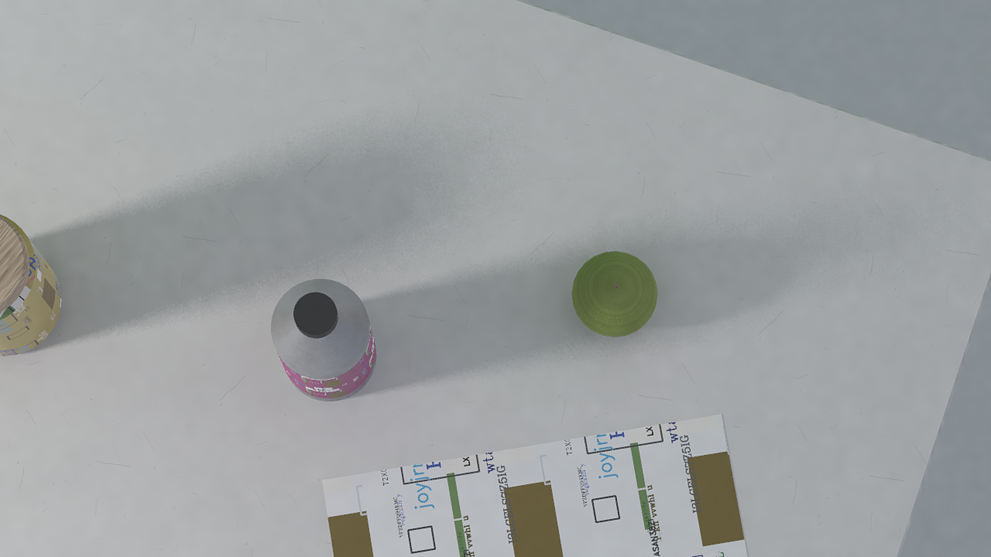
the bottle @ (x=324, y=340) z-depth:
215 cm
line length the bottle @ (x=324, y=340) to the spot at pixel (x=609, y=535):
28 cm
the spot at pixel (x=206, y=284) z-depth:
231 cm
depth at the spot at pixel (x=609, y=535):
227 cm
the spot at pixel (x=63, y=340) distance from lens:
230 cm
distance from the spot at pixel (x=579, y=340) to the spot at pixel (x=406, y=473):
16 cm
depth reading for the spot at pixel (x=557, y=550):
227 cm
